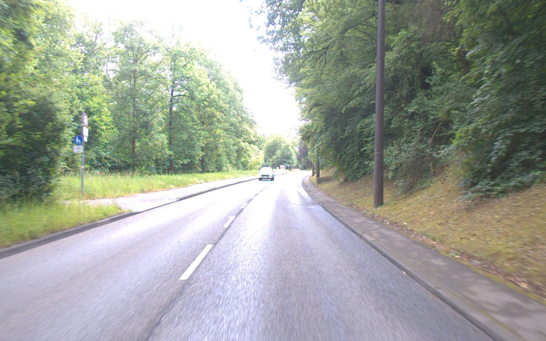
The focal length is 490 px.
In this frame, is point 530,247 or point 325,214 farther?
point 325,214

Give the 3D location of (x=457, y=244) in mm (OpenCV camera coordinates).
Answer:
(3329, 1284, 8778)

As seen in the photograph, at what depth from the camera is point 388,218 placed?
549 inches

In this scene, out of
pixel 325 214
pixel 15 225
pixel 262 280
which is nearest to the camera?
pixel 262 280

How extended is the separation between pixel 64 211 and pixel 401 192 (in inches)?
403

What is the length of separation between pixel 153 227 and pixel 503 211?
333 inches

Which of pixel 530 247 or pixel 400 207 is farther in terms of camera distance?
pixel 400 207

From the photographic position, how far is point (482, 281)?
6.23 meters

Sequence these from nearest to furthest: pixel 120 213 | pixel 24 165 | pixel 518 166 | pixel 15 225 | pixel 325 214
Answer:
1. pixel 15 225
2. pixel 518 166
3. pixel 24 165
4. pixel 120 213
5. pixel 325 214

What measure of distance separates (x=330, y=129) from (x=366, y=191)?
23.4ft

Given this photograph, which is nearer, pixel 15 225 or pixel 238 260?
pixel 238 260

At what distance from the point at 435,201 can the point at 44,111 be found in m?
10.8

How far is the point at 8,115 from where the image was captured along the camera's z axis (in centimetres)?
1219

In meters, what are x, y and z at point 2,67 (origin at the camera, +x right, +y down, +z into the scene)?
(-6.99, -2.54, 12.80)

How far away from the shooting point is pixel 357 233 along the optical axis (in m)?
11.6

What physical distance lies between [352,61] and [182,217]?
1776 centimetres

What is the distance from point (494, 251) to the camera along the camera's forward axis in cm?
757

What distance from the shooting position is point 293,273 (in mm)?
7367

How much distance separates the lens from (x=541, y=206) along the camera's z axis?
339 inches

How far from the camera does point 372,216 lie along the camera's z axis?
580 inches

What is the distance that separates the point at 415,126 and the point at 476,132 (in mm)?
7529

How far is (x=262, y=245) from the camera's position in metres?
9.99

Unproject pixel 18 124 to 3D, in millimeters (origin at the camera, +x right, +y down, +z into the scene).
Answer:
(-5788, -1004, 11228)
